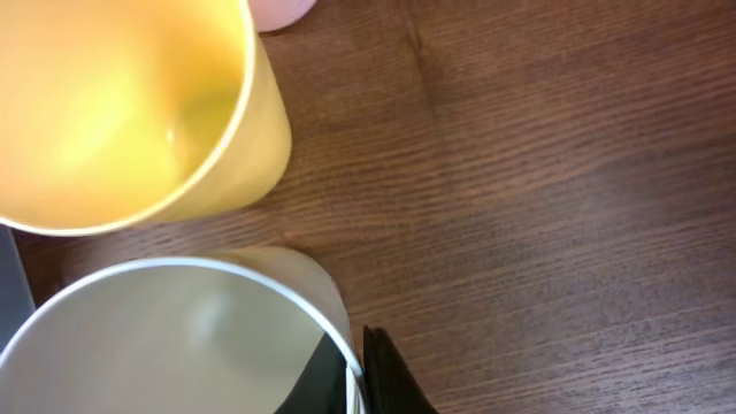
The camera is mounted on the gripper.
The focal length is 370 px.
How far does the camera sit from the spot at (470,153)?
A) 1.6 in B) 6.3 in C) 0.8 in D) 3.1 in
B
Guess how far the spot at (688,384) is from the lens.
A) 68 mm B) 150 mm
B
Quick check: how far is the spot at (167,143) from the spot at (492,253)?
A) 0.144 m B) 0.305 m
A
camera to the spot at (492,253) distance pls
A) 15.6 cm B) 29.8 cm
A
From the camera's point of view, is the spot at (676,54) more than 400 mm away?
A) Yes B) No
B
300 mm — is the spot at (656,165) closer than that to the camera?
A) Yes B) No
A
